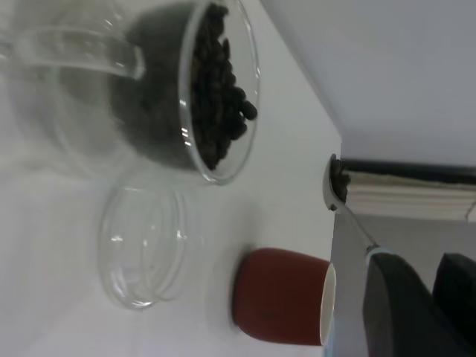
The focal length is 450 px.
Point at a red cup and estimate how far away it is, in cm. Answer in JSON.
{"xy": [285, 289], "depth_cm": 40.6}
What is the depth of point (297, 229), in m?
0.67
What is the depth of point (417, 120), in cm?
84.9
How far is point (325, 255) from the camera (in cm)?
88.4
